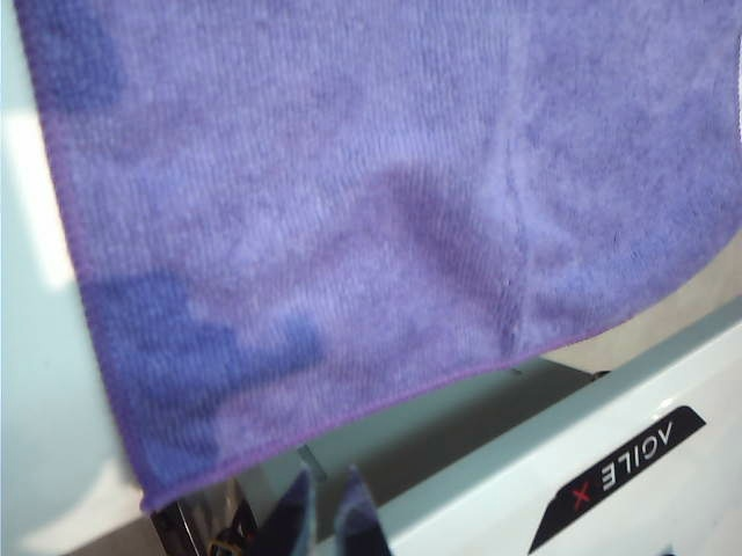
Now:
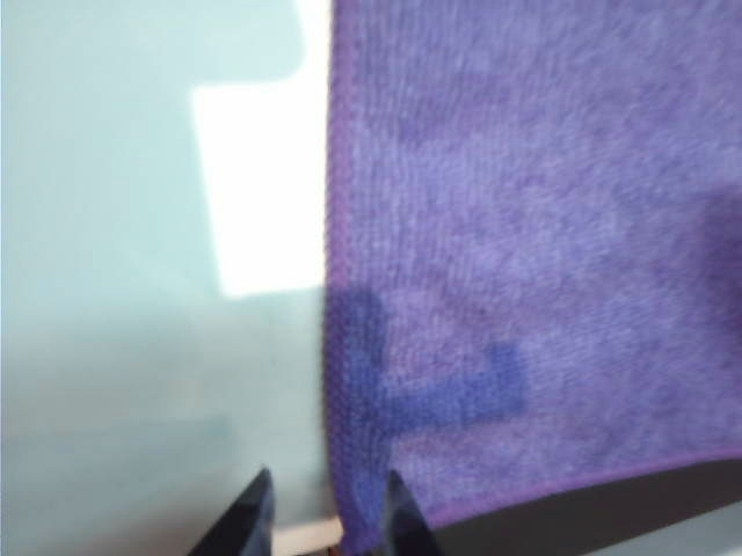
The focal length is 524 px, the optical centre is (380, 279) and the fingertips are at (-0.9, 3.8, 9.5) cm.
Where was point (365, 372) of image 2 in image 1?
[134, 359]
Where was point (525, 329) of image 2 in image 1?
[273, 299]
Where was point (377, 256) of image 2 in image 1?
[115, 258]
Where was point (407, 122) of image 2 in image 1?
[116, 147]
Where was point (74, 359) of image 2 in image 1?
out of view
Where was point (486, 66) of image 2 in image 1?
[175, 95]
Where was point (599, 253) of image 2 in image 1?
[312, 229]
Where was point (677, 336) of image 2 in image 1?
[405, 285]
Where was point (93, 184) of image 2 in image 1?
out of view
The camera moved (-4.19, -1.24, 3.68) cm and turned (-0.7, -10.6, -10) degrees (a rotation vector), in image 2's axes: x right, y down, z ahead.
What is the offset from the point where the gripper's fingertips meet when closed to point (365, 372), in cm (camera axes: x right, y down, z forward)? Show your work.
In image 1: (134, 359)
Lens distortion: small
Without the rotation = (134, 359) rotated by (0.7, 10.6, 10) degrees = (235, 315)
Parallax in x = 235 - 365 = -130 px
Pixels from centre = 235 - 380 = -145 px
Depth = (focal length * move right - pixels from centre * move ahead) / parallax = (524 * (-4.19) - (-145) * 3.68) / (-130) = (-2195.56 - (-533.6)) / (-130) = -1661.96 / (-130) = 12.8 cm
Right of the camera = (x - centre x) * depth / focal length = (365 - 380) * 12.8 / 524 = -0.4 cm
Down from the camera = (y - centre y) * depth / focal length = (372 - 279) * 12.8 / 524 = 2.3 cm
Offset = (right, down, depth) - fingertips = (-0.4, 2.3, 12.8) - (-0.9, 3.8, 9.5) = (0.5, -1.5, 3.3) cm
Would closing now pinch that exact spot? no
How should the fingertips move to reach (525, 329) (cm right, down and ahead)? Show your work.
In image 1: (273, 299)
Lens distortion: small
Without the rotation = (273, 299) rotated by (0.7, 10.6, 10) degrees = (370, 282)
Parallax in x = 370 - 525 = -155 px
Pixels from centre = 370 - 380 = -10 px
Depth = (focal length * move right - pixels from centre * move ahead) / parallax = (524 * (-4.19) - (-10) * 3.68) / (-155) = (-2195.56 - (-36.8)) / (-155) = -2158.76 / (-155) = 13.9 cm
Right of the camera = (x - centre x) * depth / focal length = (525 - 380) * 13.9 / 524 = 3.8 cm
Down from the camera = (y - centre y) * depth / focal length = (329 - 279) * 13.9 / 524 = 1.3 cm
Offset = (right, down, depth) - fingertips = (3.8, 1.3, 13.9) - (-0.9, 3.8, 9.5) = (4.7, -2.5, 4.4) cm
Would closing now pinch that exact spot? no
